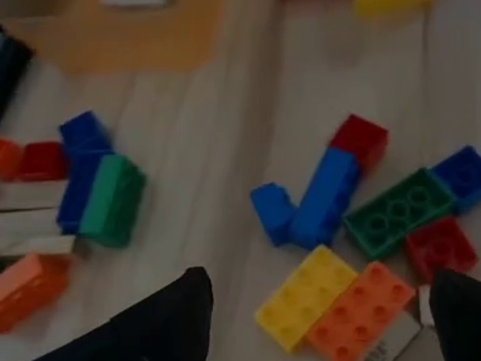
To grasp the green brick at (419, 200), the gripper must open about 2.9 centimetres.
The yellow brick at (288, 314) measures 3.1 centimetres across.
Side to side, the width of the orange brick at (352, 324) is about 3.2 centimetres.
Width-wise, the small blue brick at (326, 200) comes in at 2.9 centimetres.
